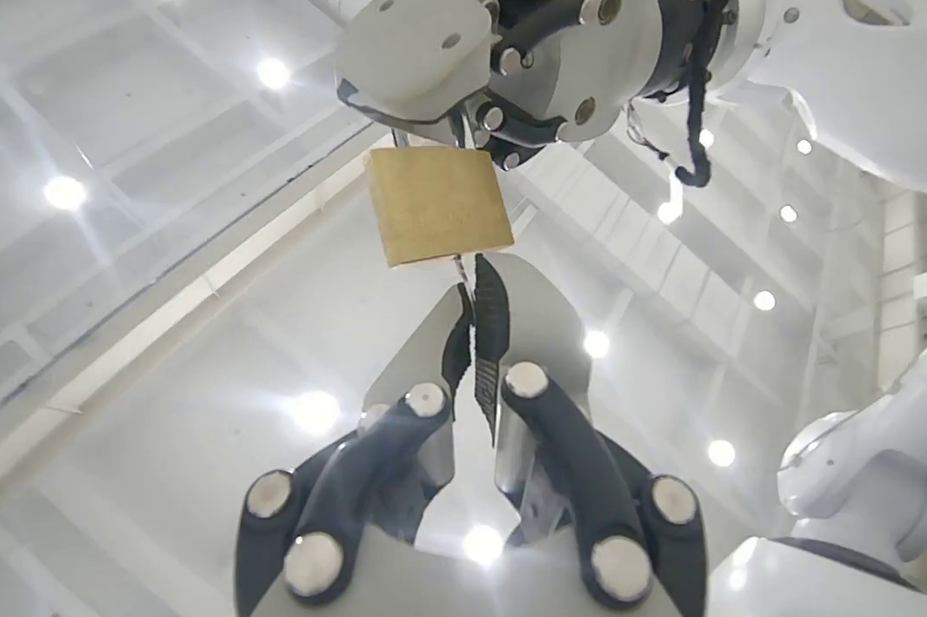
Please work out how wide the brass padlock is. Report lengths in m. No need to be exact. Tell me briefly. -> The brass padlock: about 0.04 m.
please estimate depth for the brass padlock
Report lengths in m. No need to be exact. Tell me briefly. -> Somewhere near 0.14 m.
